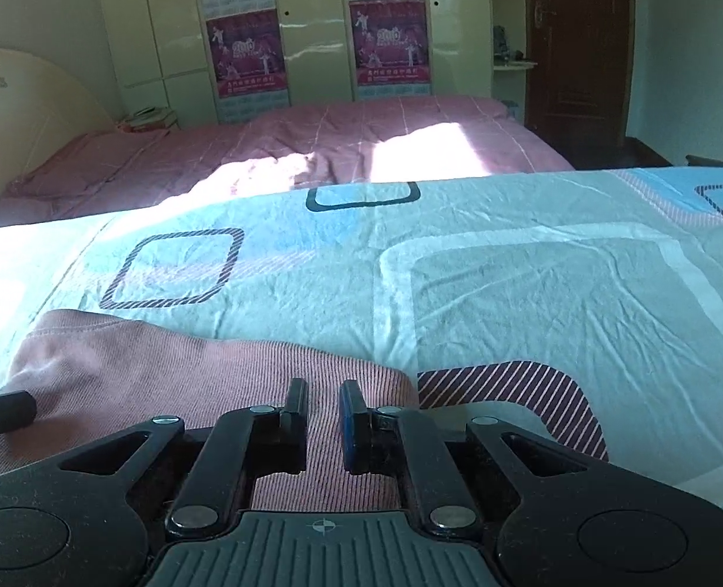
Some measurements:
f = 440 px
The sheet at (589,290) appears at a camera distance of two hundred seventy-two millimetres.
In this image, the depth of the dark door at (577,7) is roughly two thousand one hundred eighty-three millimetres.
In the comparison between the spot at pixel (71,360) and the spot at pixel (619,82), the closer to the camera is the spot at pixel (71,360).
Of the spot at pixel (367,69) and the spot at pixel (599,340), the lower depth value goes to the spot at pixel (599,340).
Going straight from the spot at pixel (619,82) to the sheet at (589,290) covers three thousand one hundred fifty-nine millimetres.
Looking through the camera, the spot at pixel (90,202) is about one thousand two hundred twelve millimetres away.
